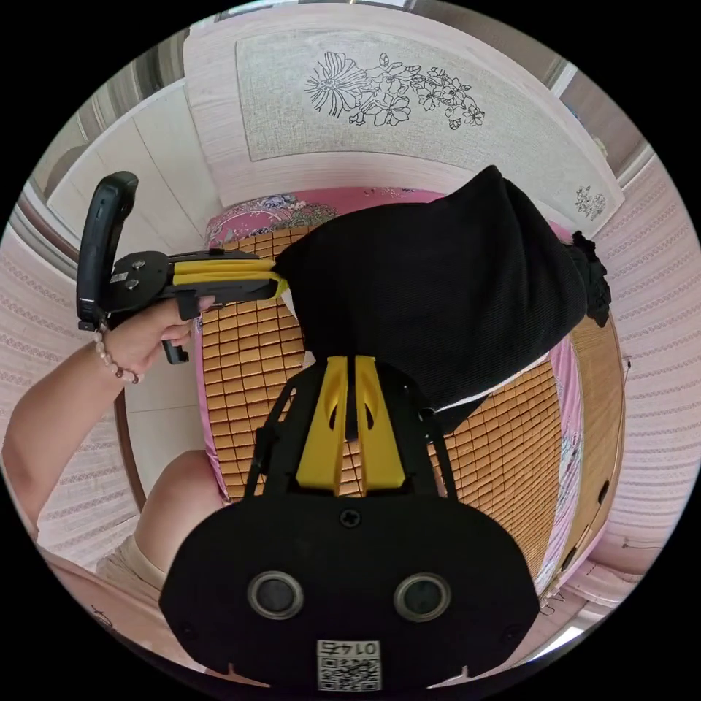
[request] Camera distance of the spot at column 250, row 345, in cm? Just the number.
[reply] 35.4
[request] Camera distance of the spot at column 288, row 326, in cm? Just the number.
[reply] 36.9
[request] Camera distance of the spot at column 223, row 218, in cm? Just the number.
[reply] 40.1
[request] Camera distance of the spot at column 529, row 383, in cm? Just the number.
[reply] 42.1
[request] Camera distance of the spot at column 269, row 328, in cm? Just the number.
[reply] 36.4
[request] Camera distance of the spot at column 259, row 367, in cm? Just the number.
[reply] 34.9
